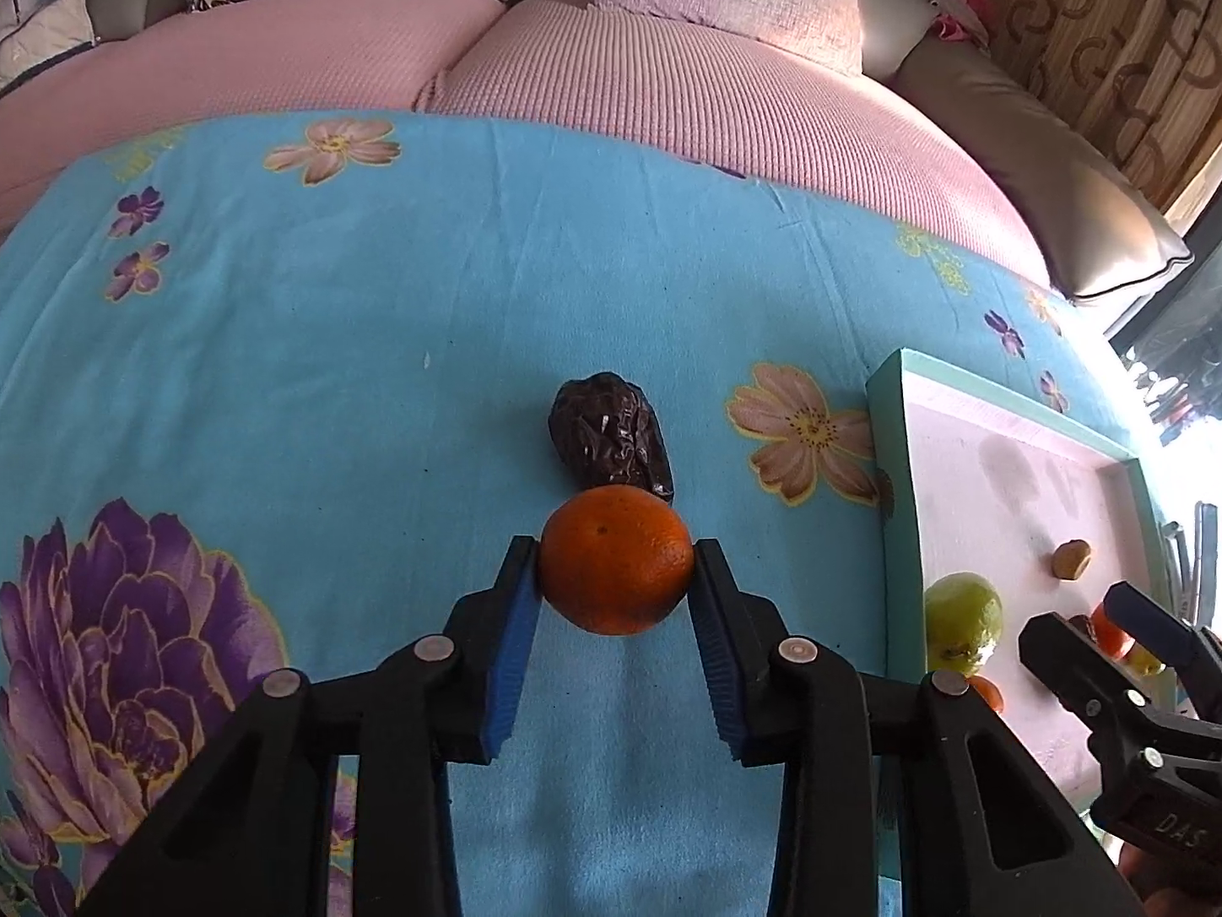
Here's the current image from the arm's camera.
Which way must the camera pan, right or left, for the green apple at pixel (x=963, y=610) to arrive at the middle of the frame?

right

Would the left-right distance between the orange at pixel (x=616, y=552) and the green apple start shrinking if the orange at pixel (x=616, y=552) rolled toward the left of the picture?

no

